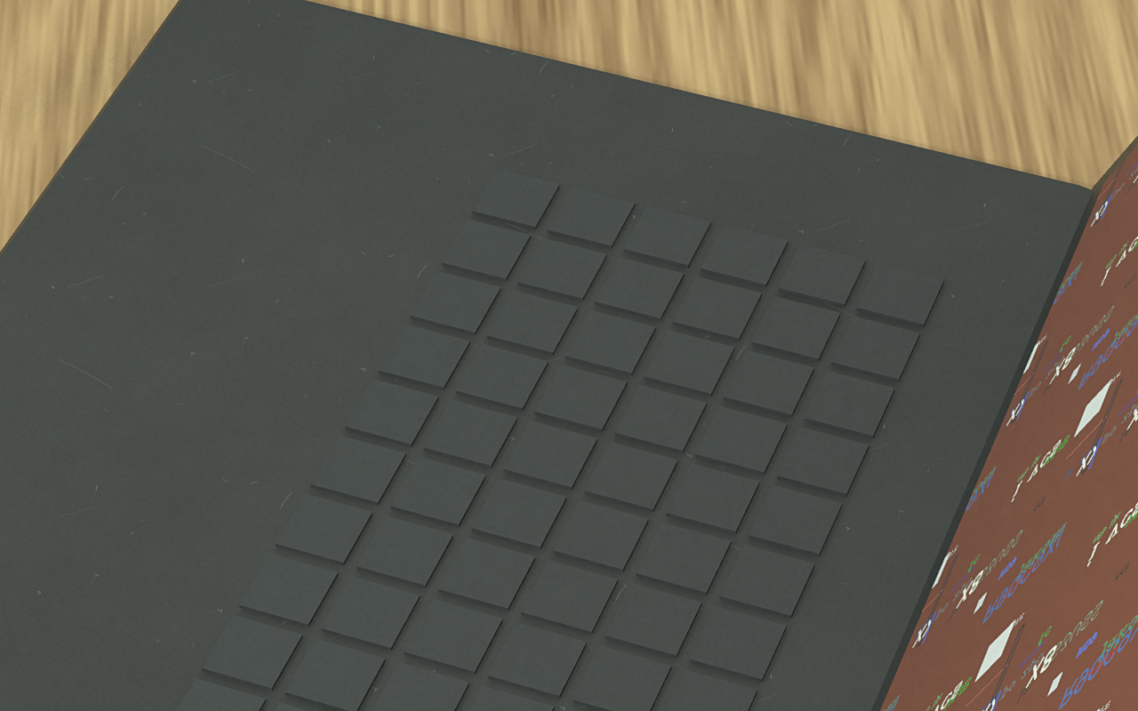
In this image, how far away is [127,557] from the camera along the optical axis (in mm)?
850

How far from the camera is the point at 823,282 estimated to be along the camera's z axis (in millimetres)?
908

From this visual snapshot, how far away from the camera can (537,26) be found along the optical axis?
39.21 inches

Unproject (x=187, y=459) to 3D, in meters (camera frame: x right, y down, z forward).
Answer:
(-0.084, 0.023, 0.871)

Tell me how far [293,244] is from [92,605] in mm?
119

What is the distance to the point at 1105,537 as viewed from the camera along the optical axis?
27.88 inches

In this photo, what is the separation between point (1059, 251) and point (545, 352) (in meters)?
0.124

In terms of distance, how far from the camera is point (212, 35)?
3.201ft

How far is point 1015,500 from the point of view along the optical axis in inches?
31.55

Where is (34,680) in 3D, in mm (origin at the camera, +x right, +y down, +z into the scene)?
(-112, 68, 825)

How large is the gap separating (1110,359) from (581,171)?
18.4 centimetres

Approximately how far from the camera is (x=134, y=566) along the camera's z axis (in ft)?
2.782

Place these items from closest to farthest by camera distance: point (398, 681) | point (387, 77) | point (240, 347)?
point (398, 681)
point (240, 347)
point (387, 77)

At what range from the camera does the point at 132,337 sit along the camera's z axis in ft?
2.949

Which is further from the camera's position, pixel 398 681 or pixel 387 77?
pixel 387 77

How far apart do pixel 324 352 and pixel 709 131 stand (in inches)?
4.59

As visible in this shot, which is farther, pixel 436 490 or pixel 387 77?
pixel 387 77

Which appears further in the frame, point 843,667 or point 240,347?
point 240,347

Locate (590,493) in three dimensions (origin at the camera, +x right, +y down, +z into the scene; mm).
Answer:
(5, 30, 861)

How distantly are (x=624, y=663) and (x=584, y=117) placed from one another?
6.93 inches

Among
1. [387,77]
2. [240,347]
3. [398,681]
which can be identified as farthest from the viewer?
[387,77]

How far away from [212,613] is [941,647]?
159mm

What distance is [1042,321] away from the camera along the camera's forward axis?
89.4 centimetres
